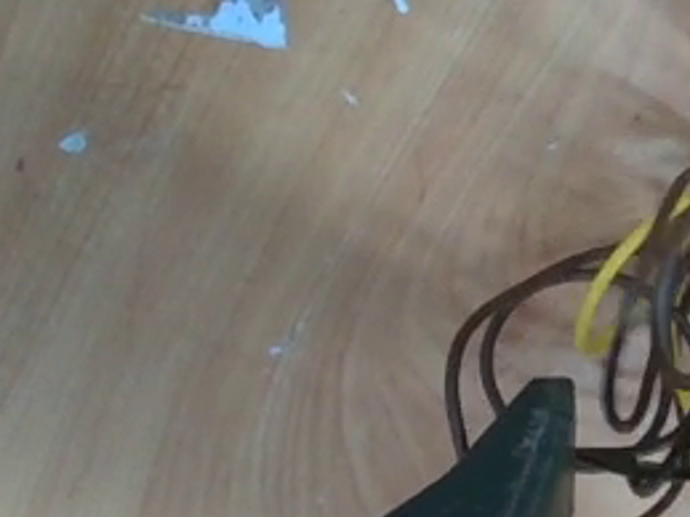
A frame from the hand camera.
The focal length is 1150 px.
the surface at (566, 102) → the surface at (595, 142) length (millimeters): 7
the surface at (281, 265) distance from the surface at (302, 470) (millimeters): 34
3D distance between the surface at (374, 422) and the surface at (326, 211) (millimeters): 35
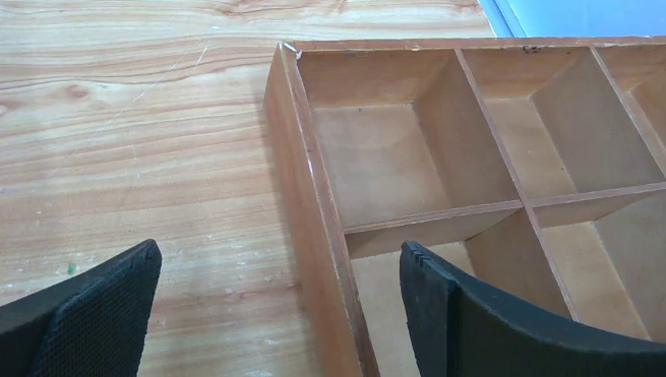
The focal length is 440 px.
the surface at (551, 108) → the surface at (518, 224) length (millimeters): 112
the surface at (586, 138) distance from the surface at (452, 103) (millimeters): 87
3D distance between the surface at (345, 270) and the surface at (316, 249) (millimeters): 21
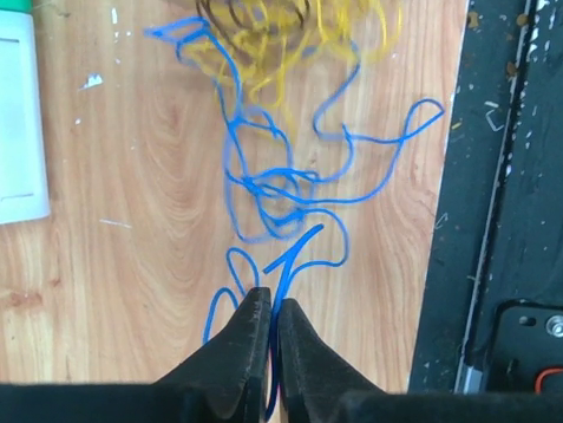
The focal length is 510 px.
the surface at (473, 251) → the surface at (263, 75) length (millimeters): 182
the surface at (202, 24) distance from the surface at (197, 160) (millimeters): 83
3D distance between the surface at (124, 138) and the surface at (528, 330) (millimeters): 293
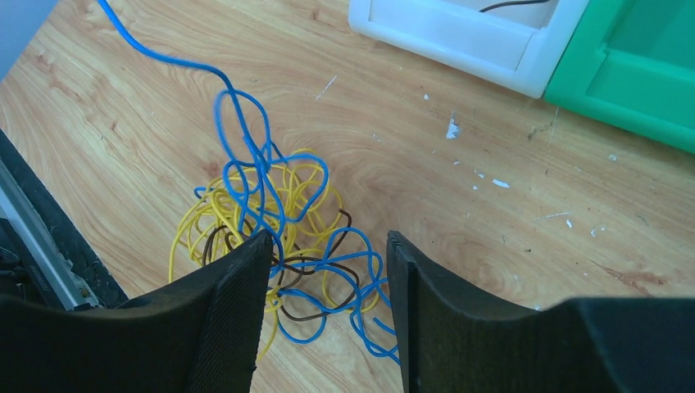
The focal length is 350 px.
the surface at (112, 139) → the surface at (354, 147) length (millimeters): 233
the surface at (663, 88) distance from the surface at (280, 318) (millimeters): 219
3D distance between the surface at (434, 237) and the surface at (371, 378) (millimeters): 85
